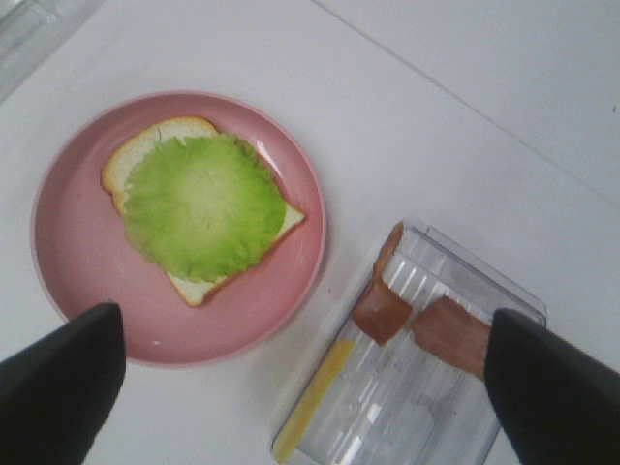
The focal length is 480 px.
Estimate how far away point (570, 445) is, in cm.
9.0
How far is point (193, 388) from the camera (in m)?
0.350
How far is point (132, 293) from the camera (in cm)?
35.3
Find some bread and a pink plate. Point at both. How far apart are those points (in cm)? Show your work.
Bread: pixel (181, 126), depth: about 37.2 cm
Pink plate: pixel (87, 262), depth: about 35.1 cm
Offset across the image: about 11.9 cm
Depth offset = 37.2 - 35.1 = 2.1 cm
Total distance = sqrt(offset across the image^2 + depth offset^2) = sqrt(11.9^2 + 2.1^2) = 12.1 cm
